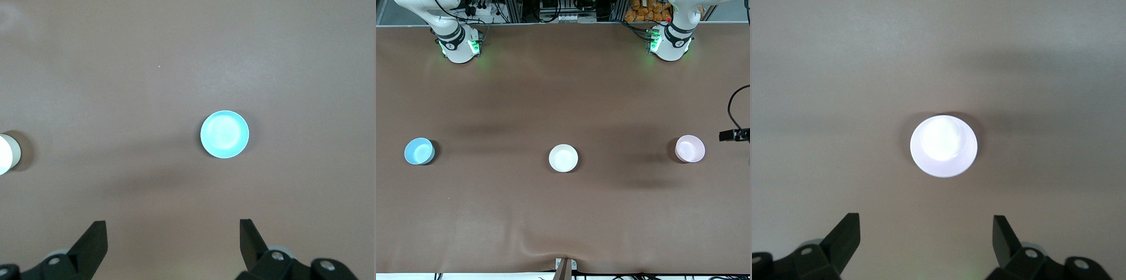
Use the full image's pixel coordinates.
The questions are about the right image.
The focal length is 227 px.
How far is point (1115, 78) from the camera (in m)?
0.386
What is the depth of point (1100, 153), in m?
0.437
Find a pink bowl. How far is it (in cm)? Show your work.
Position in the image: (944, 146)
Opposite edges: (920, 123), (967, 169)
Apparent size = √((967 − 920)² + (169 − 123)²) = 66 px
Actual size ≈ 12.0 cm
Depth = focal length × actual size / apparent size = 227 × 12.0 / 66 = 41.3 cm
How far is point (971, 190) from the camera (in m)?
0.478
